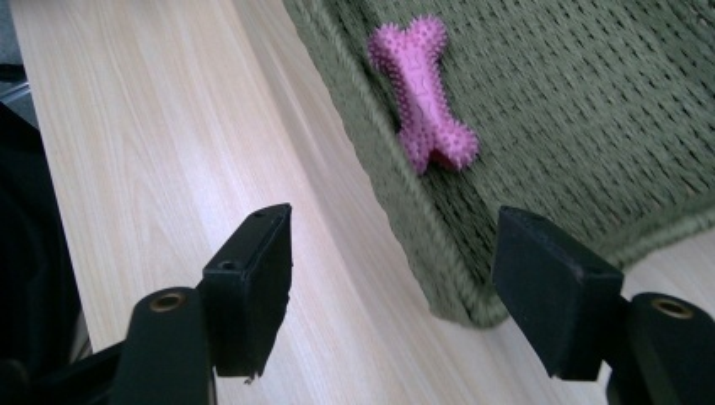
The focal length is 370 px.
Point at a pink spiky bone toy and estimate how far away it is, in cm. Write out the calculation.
Pixel: (422, 91)
Edges: (403, 29), (443, 165)
Span in the image = √((443 - 403)² + (165 - 29)²) = 142 px
Physical span ≈ 10.2 cm
Distance = focal length · physical span / span in the image = 370 · 10.2 / 142 = 26.6 cm
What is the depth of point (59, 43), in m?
0.34
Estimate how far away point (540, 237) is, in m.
0.08
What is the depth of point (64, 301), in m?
0.34
